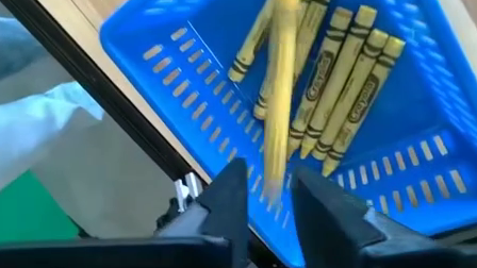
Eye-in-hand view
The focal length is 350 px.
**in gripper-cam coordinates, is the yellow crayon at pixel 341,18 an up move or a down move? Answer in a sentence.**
That's a move up.

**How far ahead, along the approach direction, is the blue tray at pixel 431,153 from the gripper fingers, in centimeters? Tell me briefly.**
Around 6 cm forward.

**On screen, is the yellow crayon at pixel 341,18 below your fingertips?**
No.

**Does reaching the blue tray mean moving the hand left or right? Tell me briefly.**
Confirmed: right.

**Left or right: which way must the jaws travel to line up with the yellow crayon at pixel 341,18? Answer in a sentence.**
I'm going with right.

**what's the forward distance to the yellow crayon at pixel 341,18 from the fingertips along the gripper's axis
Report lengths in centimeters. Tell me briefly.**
7 cm forward.

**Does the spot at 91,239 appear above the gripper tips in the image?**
No.

